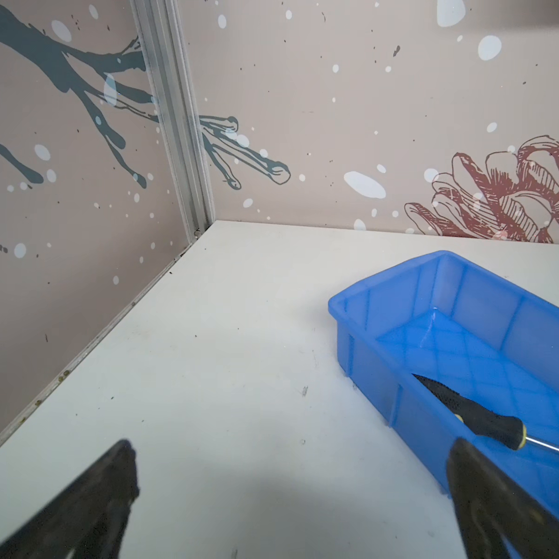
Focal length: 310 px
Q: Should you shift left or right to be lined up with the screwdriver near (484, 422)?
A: right
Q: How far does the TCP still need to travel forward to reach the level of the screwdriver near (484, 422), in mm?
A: approx. 76 millimeters
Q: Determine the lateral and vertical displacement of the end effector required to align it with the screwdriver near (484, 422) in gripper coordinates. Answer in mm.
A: 126 millimeters right, 81 millimeters down
